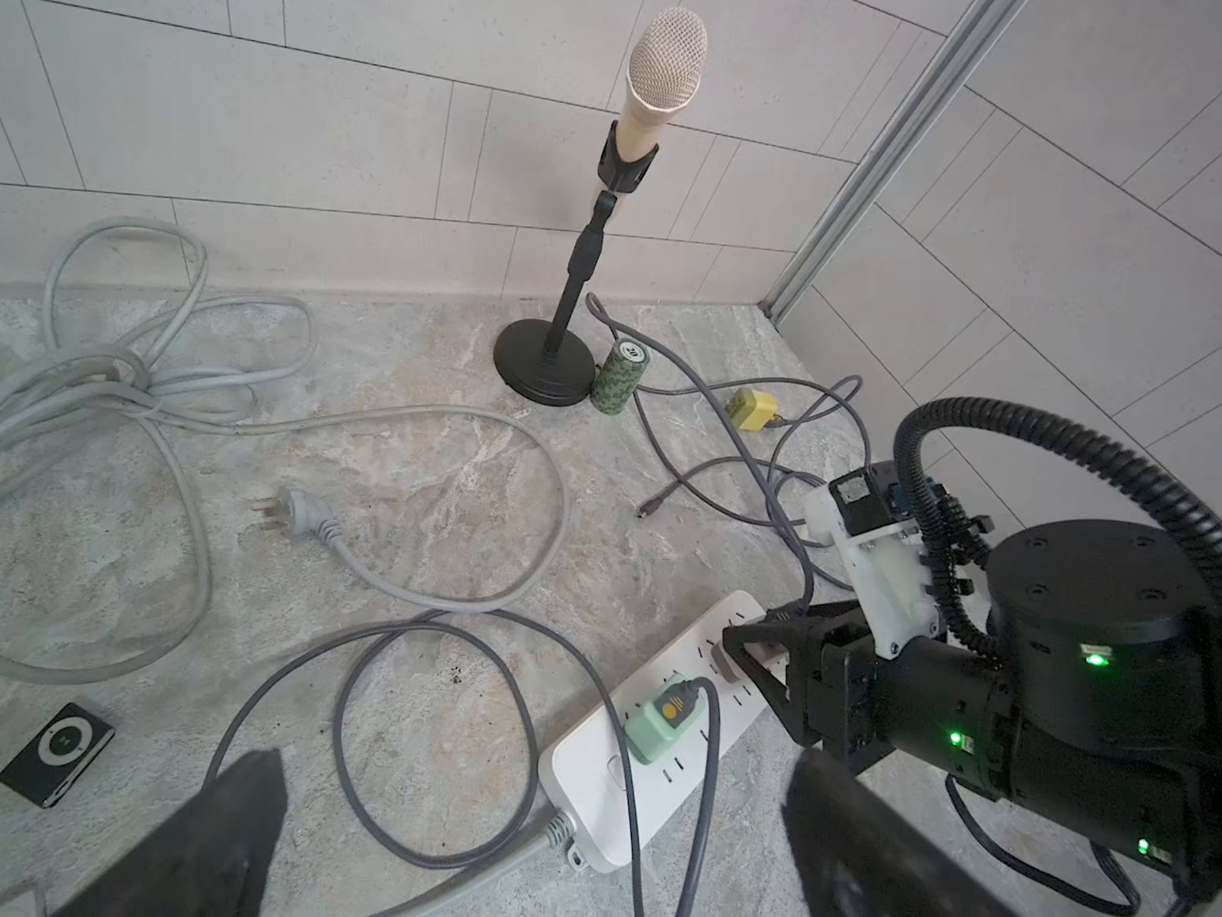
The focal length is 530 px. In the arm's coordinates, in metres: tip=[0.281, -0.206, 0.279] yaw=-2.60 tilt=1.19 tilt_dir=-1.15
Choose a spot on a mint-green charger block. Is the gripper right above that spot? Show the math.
Mint-green charger block: at (663, 712)
Going straight down, the gripper lands at: (390, 887)
Offset right in the picture ≈ 0.135 m
Offset up in the picture ≈ 0.074 m
Picture right, in the arm's axes = (cos(yaw), sin(yaw)) = (cos(-2.60), sin(-2.60)) = (-0.857, -0.516)
Picture up, in the arm's axes = (-sin(yaw), cos(yaw)) = (0.516, -0.857)
Move = offset right * picture right + offset up * picture up = 0.135 * (-0.857, -0.516) + 0.074 * (0.516, -0.857) = (-0.078, -0.133) m
Goal = tip + move = (0.281, -0.206) + (-0.078, -0.133) = (0.203, -0.339) m
Distance to move = sqrt((-0.078)^2 + (-0.133)^2) = 0.154 m
Lined up (within 0.02 m)? 0.154 >= 0.02, so no
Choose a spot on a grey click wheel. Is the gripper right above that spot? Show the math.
Grey click wheel: at (56, 754)
Going straight down, the gripper lands at: (390, 887)
Offset right in the picture ≈ -0.180 m
Offset up in the picture ≈ 0.048 m
Picture right, in the arm's axes = (cos(yaw), sin(yaw)) = (cos(-2.60), sin(-2.60)) = (-0.857, -0.516)
Picture up, in the arm's axes = (-sin(yaw), cos(yaw)) = (0.516, -0.857)
Move = offset right * picture right + offset up * picture up = -0.180 * (-0.857, -0.516) + 0.048 * (0.516, -0.857) = (0.179, 0.052) m
Goal = tip + move = (0.281, -0.206) + (0.179, 0.052) = (0.460, -0.154) m
Distance to move = sqrt(0.179^2 + 0.052^2) = 0.186 m
Lined up (within 0.02 m)? 0.186 >= 0.02, so no
